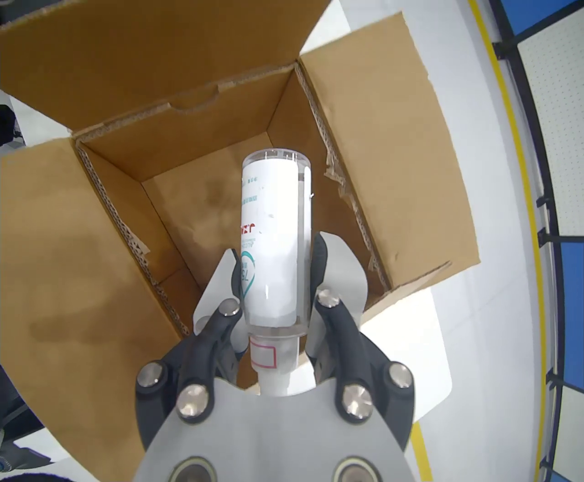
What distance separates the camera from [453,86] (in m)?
1.317

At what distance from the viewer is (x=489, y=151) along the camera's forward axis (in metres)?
1.424

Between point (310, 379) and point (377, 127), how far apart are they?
0.449 metres

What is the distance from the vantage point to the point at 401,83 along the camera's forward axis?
23.7cm

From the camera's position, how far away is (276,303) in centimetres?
10.3

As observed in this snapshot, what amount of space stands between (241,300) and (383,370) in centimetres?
6.7

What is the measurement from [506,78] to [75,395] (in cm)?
263.0

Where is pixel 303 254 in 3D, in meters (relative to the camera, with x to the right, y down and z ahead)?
(0.008, 0.007, 0.108)

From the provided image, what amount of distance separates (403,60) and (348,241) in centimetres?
22.3

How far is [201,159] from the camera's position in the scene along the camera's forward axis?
13.71 inches

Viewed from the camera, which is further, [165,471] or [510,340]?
[510,340]

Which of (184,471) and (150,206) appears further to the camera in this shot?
(150,206)

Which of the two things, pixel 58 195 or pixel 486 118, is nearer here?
pixel 58 195

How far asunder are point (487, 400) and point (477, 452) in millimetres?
469

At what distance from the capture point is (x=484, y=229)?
4.699 feet

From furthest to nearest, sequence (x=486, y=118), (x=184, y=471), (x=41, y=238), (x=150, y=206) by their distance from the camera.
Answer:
(x=486, y=118) > (x=150, y=206) > (x=41, y=238) > (x=184, y=471)

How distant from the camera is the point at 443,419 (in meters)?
1.408

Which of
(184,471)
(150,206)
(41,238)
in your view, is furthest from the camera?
(150,206)

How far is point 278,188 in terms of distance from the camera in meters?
0.103

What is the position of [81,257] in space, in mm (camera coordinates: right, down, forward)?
(-165, 13, 172)

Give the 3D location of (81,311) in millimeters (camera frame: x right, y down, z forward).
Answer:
(-162, 56, 169)

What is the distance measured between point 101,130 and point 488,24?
255.1 centimetres

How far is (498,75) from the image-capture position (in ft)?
4.694
